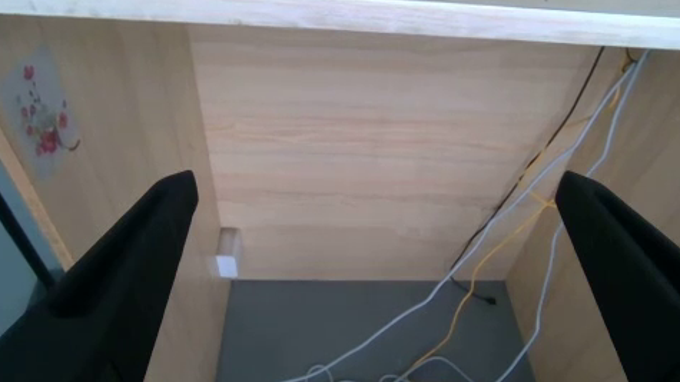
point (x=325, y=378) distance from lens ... 41.5 inches
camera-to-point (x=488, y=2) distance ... 9.7 inches
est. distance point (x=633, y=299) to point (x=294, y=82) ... 29.5 inches
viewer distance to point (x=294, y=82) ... 31.6 inches
